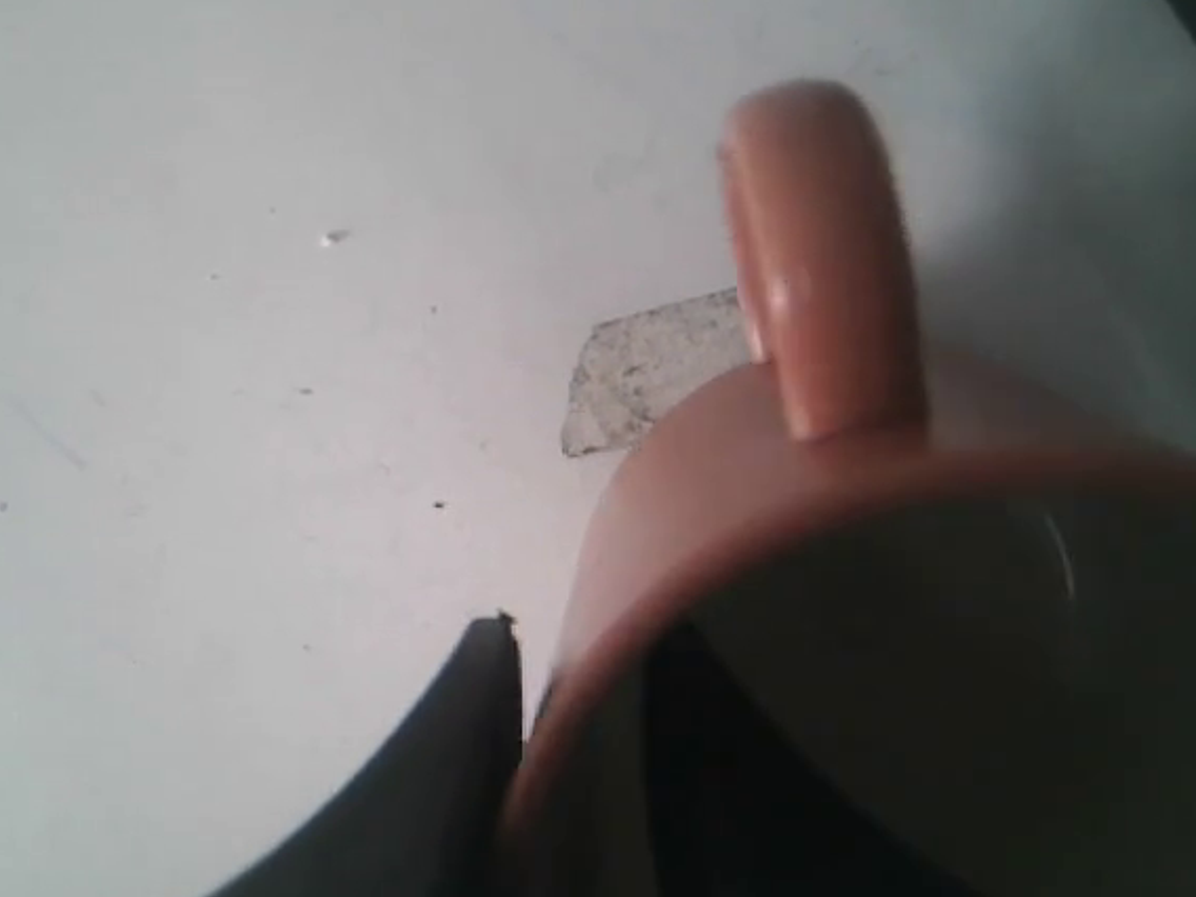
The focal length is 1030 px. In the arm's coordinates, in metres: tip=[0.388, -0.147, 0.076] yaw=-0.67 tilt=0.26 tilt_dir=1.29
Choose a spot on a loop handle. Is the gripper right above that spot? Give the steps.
Loop handle: at (822, 255)
Going straight down, the gripper lands at: (601, 595)
Offset right in the image ≈ 0.021 m
Offset up in the image ≈ 0.050 m
Image right, in the arm's axes = (cos(yaw), sin(yaw)) = (cos(-0.67), sin(-0.67)) = (0.784, -0.621)
Image up, in the arm's axes = (-sin(yaw), cos(yaw)) = (0.621, 0.784)
Move = offset right × image right + offset up × image up = 0.021 × (0.784, -0.621) + 0.050 × (0.621, 0.784) = (0.048, 0.026) m
Target = tip + move = (0.388, -0.147) + (0.048, 0.026) = (0.436, -0.121) m
Distance to move = √(0.048² + 0.026²) = 0.055 m
Lined up (within 0.02 m)? 0.055 ≥ 0.02, so no
